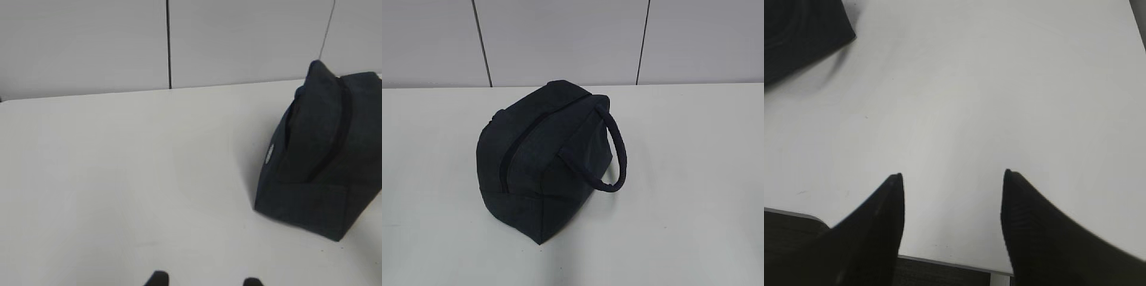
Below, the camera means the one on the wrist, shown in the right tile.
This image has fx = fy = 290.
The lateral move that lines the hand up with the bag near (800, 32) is 201 millimeters to the left.
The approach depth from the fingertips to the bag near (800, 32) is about 327 millimeters.
